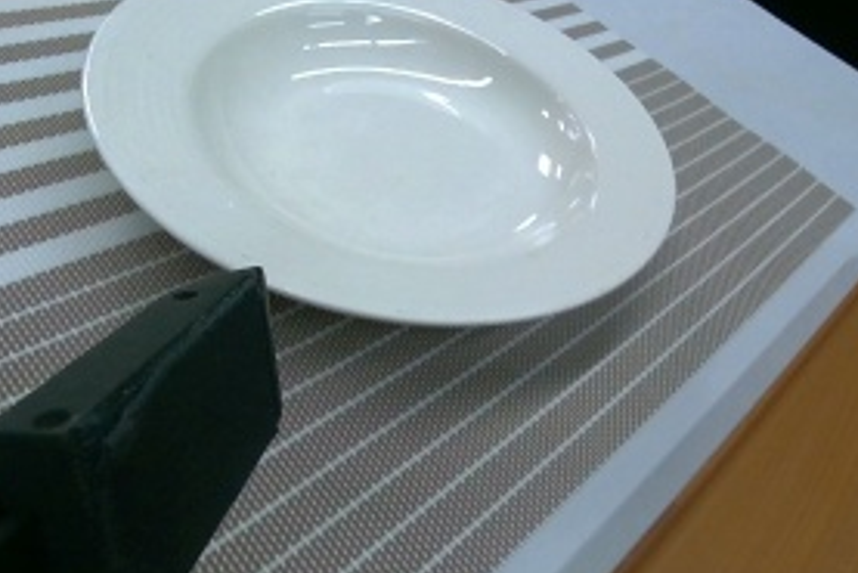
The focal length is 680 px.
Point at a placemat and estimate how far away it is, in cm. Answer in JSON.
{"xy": [450, 425], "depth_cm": 20.7}
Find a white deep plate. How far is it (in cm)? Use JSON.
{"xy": [360, 128], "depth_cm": 27.8}
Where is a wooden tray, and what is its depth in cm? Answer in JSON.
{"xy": [834, 543], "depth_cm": 21.6}
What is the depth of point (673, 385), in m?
0.25
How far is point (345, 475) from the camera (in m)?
0.19
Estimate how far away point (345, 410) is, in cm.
19.9
